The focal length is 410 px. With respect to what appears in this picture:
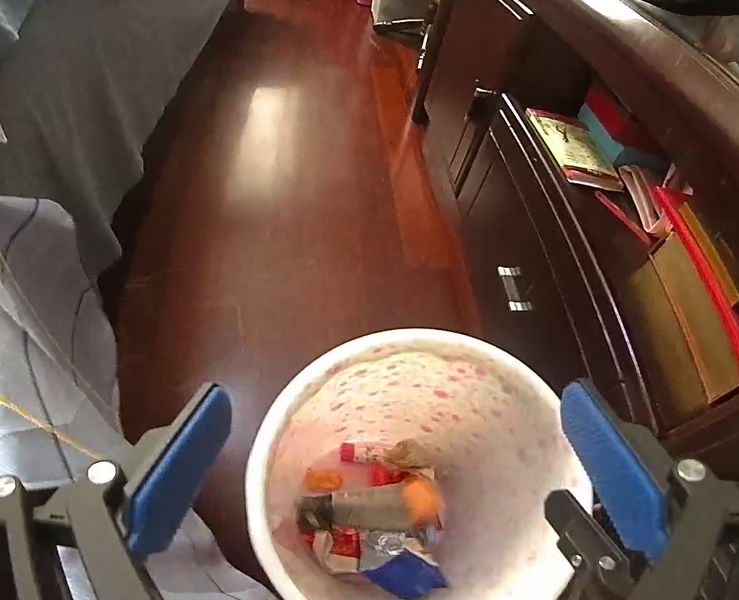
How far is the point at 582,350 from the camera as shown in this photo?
451 mm

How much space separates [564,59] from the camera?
544mm

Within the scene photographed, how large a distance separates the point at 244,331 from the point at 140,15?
616 mm

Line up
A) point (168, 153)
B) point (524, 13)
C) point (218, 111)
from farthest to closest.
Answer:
1. point (218, 111)
2. point (168, 153)
3. point (524, 13)

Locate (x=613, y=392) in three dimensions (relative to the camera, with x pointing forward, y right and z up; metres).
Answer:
(0.390, 0.268, -0.108)

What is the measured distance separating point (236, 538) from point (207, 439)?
563mm

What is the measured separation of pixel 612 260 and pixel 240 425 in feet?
1.966

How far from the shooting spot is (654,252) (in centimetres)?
46.5

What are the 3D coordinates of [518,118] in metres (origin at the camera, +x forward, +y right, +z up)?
(0.586, 0.238, 0.292)

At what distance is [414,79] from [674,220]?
1.194 m

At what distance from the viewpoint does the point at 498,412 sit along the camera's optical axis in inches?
12.13

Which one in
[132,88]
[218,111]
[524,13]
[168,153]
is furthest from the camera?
[218,111]

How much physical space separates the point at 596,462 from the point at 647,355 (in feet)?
1.271

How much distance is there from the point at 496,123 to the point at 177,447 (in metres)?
0.717

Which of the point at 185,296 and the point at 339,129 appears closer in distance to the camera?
the point at 185,296

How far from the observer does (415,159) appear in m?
1.060

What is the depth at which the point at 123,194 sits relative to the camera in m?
0.621

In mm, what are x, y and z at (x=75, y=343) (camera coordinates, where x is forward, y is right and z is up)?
(375, -332, -55)

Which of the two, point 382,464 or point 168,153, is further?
point 168,153

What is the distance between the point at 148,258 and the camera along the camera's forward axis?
2.480 feet

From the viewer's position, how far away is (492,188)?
0.683m

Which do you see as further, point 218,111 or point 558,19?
point 218,111

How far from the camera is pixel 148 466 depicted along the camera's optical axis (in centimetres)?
7.2
